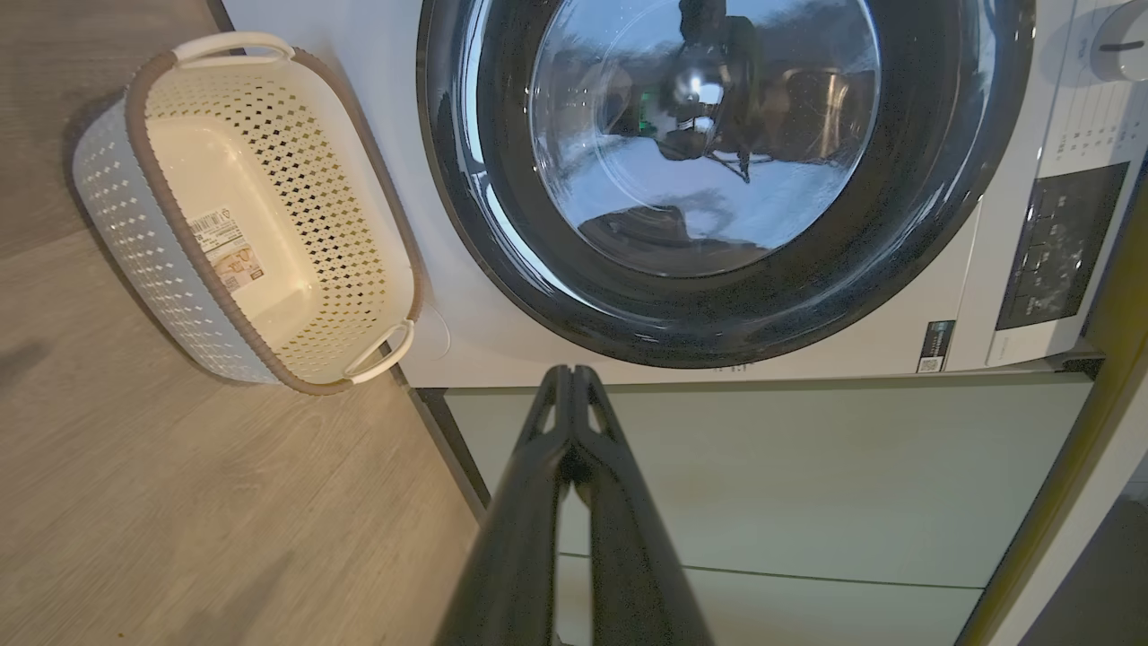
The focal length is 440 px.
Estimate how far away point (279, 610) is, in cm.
47.7
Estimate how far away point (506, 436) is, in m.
0.683
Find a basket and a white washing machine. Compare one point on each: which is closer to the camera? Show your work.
Basket: pixel (229, 171), depth ≈ 46.1 cm
White washing machine: pixel (739, 189), depth ≈ 41.7 cm
Compare the depths: 41.7 < 46.1
Closer: white washing machine
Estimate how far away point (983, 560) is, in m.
0.555
